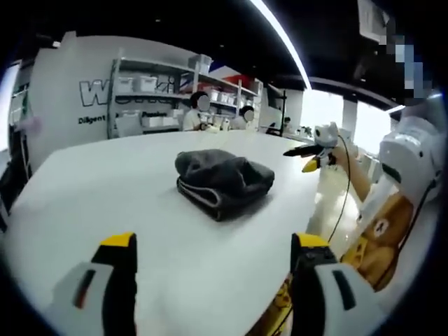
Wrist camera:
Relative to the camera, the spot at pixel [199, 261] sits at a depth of 6 inches.
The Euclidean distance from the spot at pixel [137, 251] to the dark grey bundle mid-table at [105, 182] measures 10 inches.
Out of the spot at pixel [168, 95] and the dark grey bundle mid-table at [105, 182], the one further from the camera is the spot at pixel [168, 95].
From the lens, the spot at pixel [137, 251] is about 6 inches away.
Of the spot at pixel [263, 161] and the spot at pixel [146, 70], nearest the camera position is the spot at pixel [263, 161].
